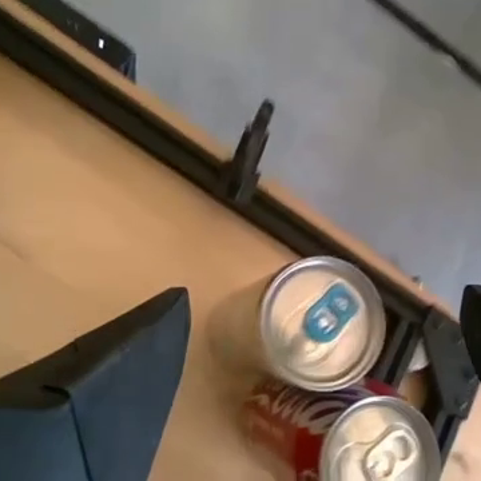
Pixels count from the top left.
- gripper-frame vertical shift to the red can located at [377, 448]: Down: 0.088m
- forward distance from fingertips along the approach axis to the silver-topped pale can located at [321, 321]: 0.062m
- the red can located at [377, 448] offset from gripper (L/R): Right: 0.026m
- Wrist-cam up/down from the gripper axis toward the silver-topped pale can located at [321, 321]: Down
